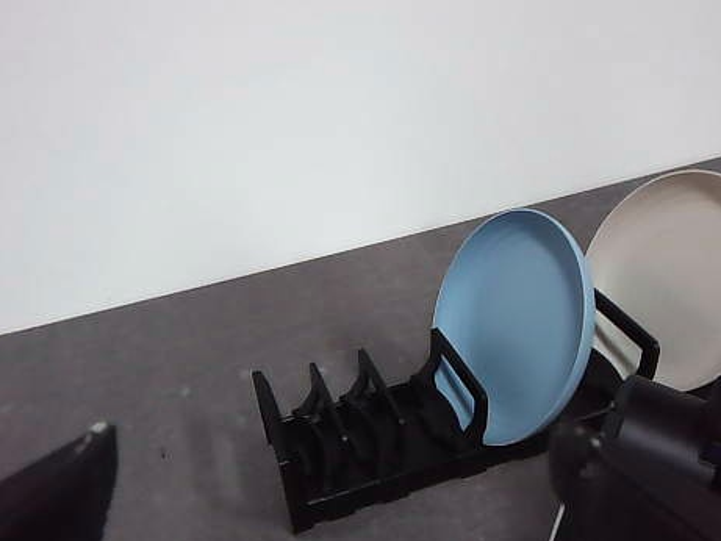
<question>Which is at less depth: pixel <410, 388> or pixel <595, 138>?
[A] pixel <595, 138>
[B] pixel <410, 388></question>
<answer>B</answer>
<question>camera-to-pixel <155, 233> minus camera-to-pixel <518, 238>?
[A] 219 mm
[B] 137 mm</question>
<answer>A</answer>
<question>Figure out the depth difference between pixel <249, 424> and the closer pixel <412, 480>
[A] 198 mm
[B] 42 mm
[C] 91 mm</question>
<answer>C</answer>
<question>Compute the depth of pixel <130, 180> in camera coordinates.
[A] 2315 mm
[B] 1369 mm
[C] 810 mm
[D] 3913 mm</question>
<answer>C</answer>
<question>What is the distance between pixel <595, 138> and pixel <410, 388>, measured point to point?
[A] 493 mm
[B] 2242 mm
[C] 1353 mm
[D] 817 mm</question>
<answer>A</answer>
